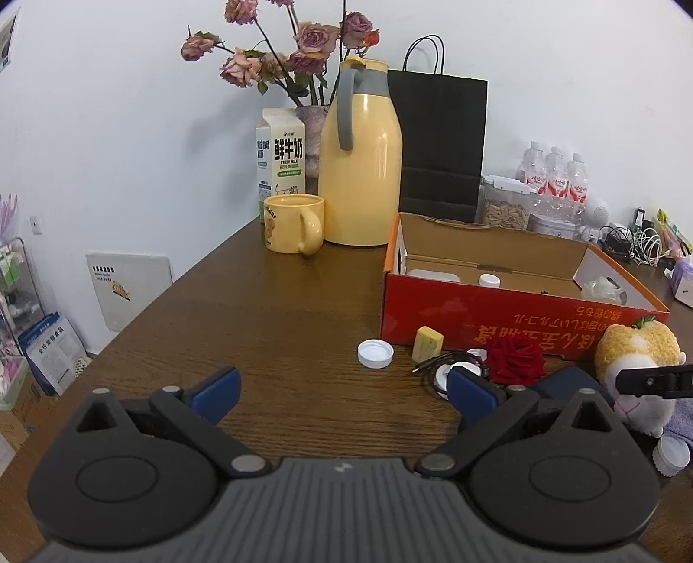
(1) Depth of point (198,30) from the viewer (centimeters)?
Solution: 57 centimetres
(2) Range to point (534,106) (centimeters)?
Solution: 58 centimetres
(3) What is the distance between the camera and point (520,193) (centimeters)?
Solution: 55 centimetres
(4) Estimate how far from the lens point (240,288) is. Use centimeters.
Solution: 39 centimetres
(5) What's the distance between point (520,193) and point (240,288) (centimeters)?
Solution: 54 centimetres
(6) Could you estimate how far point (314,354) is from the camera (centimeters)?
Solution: 28 centimetres
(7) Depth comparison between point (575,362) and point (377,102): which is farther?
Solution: Point (377,102)
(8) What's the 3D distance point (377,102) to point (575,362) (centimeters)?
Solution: 45 centimetres
